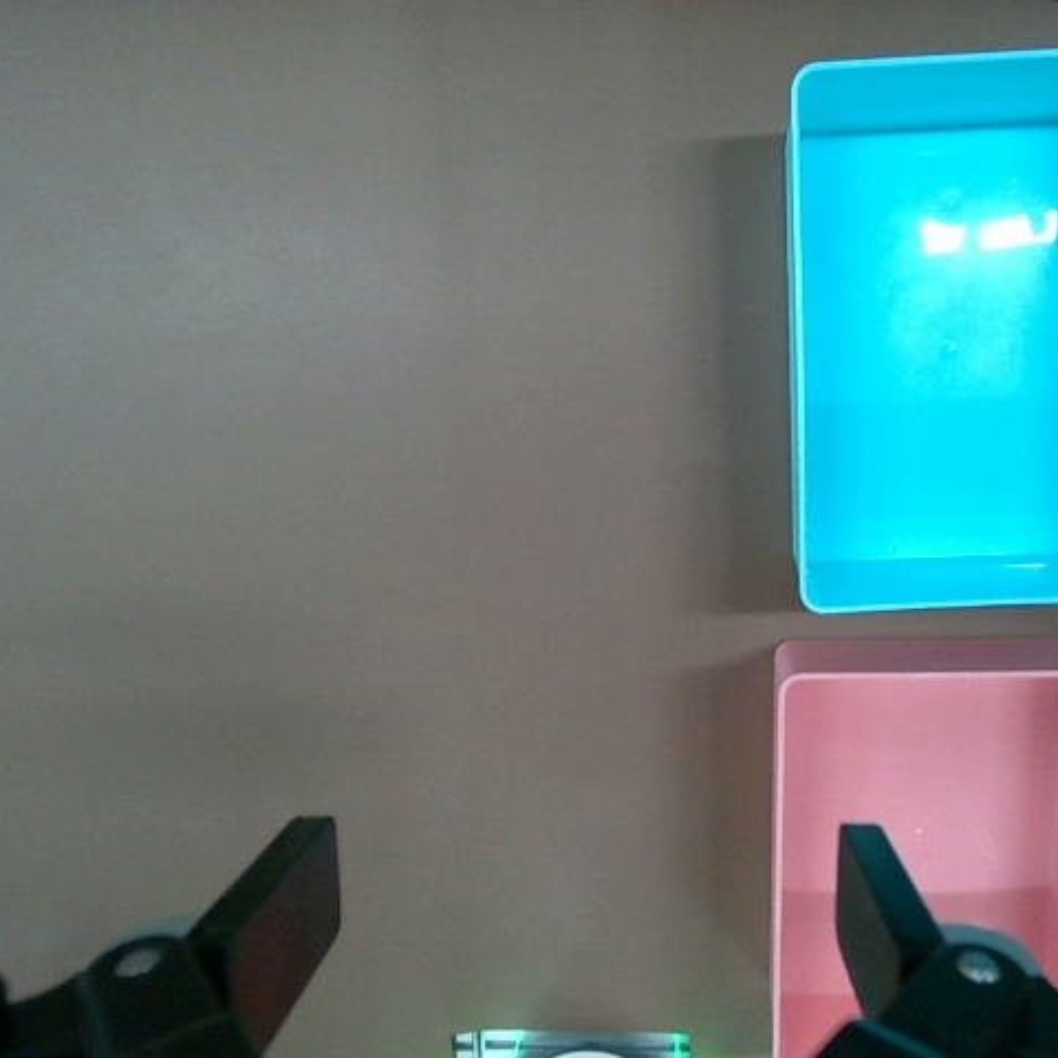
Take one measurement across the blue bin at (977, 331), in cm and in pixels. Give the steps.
Real size ~ 32.4 cm
Edge pixels: (1005, 54), (1014, 605)
Size in pixels = sqrt((1014 - 1005)**2 + (605 - 54)**2) = 551 px
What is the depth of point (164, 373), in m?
0.613
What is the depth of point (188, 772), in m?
0.671
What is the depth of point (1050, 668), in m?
0.554
